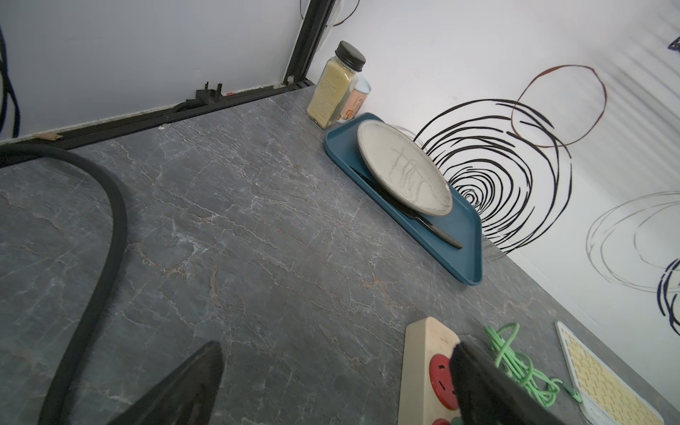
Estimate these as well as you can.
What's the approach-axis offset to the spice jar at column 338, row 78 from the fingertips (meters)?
Around 0.311 m to go.

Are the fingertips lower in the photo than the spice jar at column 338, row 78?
Yes.

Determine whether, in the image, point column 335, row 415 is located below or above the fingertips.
Point column 335, row 415 appears below the fingertips in the image.

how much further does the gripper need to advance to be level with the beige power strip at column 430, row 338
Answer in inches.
I'd say 3.2 in.

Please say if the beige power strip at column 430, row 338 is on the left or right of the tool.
Pretty sure it's right.

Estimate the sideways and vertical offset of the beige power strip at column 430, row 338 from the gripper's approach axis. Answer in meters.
The gripper should go 0.083 m right and 0.101 m down.

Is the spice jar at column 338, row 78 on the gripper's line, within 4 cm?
No.

